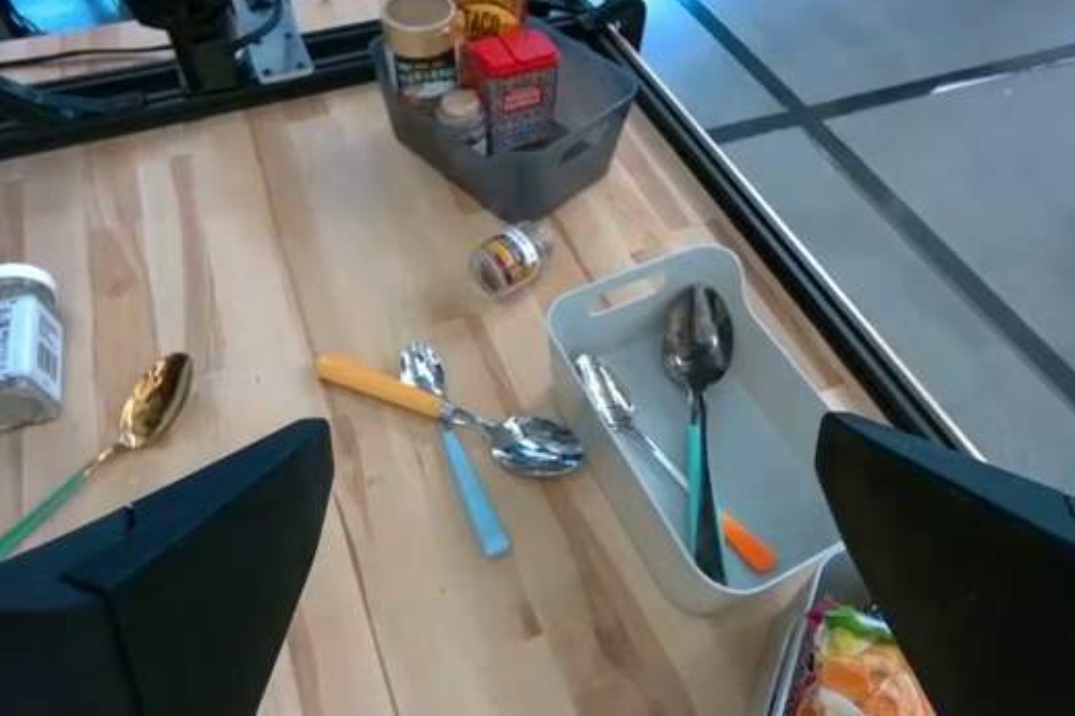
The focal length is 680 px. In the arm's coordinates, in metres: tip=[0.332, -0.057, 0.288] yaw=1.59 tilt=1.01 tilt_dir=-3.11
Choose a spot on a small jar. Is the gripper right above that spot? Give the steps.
Small jar: pixel (7, 364)
Spot straight below the gripper: below the picture
Offset right in the picture ≈ -0.334 m
Offset up in the picture ≈ 0.179 m
Picture right, in the arm's axes = (cos(yaw), sin(yaw)) = (cos(1.59), sin(1.59)) = (-0.019, 1.000)
Picture up, in the arm's axes = (-sin(yaw), cos(yaw)) = (-1.000, -0.019)
Move = offset right * picture right + offset up * picture up = -0.334 * (-0.019, 1.000) + 0.179 * (-1.000, -0.019) = (-0.173, -0.337) m
Goal = tip + move = (0.332, -0.057) + (-0.173, -0.337) = (0.159, -0.394) m
Length of the move = sqrt((-0.173)^2 + (-0.337)^2) = 0.379 m
Lined up (within 0.02 m)? 0.379 >= 0.02, so no
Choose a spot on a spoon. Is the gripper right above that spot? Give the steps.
Spoon: pixel (534, 445)
Spot straight below the gripper: below the picture
Offset right in the picture ≈ -0.013 m
Offset up in the picture ≈ 0.148 m
Picture right, in the arm's axes = (cos(yaw), sin(yaw)) = (cos(1.59), sin(1.59)) = (-0.019, 1.000)
Picture up, in the arm's axes = (-sin(yaw), cos(yaw)) = (-1.000, -0.019)
Move = offset right * picture right + offset up * picture up = -0.013 * (-0.019, 1.000) + 0.148 * (-1.000, -0.019) = (-0.148, -0.016) m
Goal = tip + move = (0.332, -0.057) + (-0.148, -0.016) = (0.184, -0.073) m
Length of the move = sqrt((-0.148)^2 + (-0.016)^2) = 0.149 m
Lined up (within 0.02 m)? 0.149 >= 0.02, so no
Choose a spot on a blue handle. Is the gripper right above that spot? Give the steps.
Blue handle: pixel (486, 528)
Spot straight below the gripper: below the picture
Offset right in the picture ≈ -0.041 m
Offset up in the picture ≈ 0.098 m
Picture right, in the arm's axes = (cos(yaw), sin(yaw)) = (cos(1.59), sin(1.59)) = (-0.019, 1.000)
Picture up, in the arm's axes = (-sin(yaw), cos(yaw)) = (-1.000, -0.019)
Move = offset right * picture right + offset up * picture up = -0.041 * (-0.019, 1.000) + 0.098 * (-1.000, -0.019) = (-0.097, -0.043) m
Goal = tip + move = (0.332, -0.057) + (-0.097, -0.043) = (0.235, -0.100) m
Length of the move = sqrt((-0.097)^2 + (-0.043)^2) = 0.106 m
Lined up (within 0.02 m)? 0.106 >= 0.02, so no
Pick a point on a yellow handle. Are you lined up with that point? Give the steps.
Yellow handle: pixel (339, 370)
Spot straight below the gripper: below the picture
Offset right in the picture ≈ -0.143 m
Offset up in the picture ≈ 0.203 m
Picture right, in the arm's axes = (cos(yaw), sin(yaw)) = (cos(1.59), sin(1.59)) = (-0.019, 1.000)
Picture up, in the arm's axes = (-sin(yaw), cos(yaw)) = (-1.000, -0.019)
Move = offset right * picture right + offset up * picture up = -0.143 * (-0.019, 1.000) + 0.203 * (-1.000, -0.019) = (-0.200, -0.147) m
Goal = tip + move = (0.332, -0.057) + (-0.200, -0.147) = (0.132, -0.204) m
Length of the move = sqrt((-0.200)^2 + (-0.147)^2) = 0.248 m
Lined up (within 0.02 m)? 0.248 >= 0.02, so no
